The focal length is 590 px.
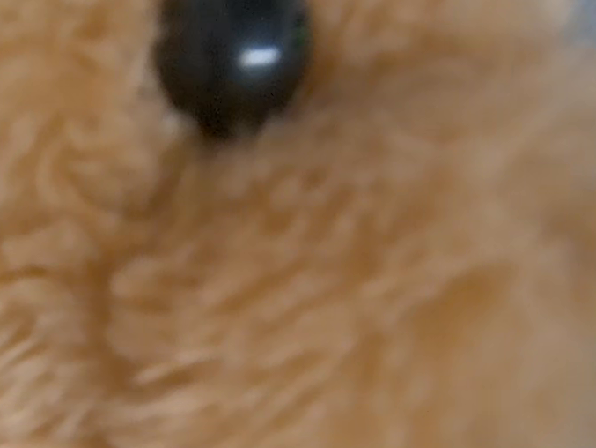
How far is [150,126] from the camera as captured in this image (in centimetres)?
5.4

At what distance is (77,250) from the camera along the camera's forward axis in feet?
0.164

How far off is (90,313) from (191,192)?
13 millimetres

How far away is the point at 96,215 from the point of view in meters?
0.051

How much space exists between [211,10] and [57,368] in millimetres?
32

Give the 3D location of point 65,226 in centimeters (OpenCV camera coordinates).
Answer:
(-2.0, 0.0, 5.0)

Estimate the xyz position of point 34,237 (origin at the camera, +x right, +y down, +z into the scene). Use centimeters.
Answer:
(-2.2, 0.0, 4.9)

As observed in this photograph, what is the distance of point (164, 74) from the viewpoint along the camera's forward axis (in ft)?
0.180

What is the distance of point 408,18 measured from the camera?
0.066 meters

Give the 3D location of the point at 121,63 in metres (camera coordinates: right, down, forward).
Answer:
(-0.015, -0.013, 0.053)

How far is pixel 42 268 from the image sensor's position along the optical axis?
0.160 ft

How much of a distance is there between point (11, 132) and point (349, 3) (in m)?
0.033

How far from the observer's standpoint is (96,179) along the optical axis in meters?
0.051

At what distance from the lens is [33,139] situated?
49 mm

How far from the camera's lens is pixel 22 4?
0.049 m
